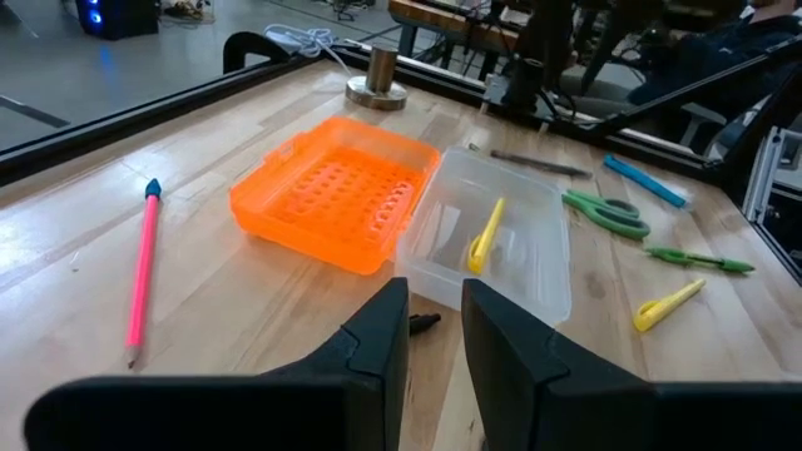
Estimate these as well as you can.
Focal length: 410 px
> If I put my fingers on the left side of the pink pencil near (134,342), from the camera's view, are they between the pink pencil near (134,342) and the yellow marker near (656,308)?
no
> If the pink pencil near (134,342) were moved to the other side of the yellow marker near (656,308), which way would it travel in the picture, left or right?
right
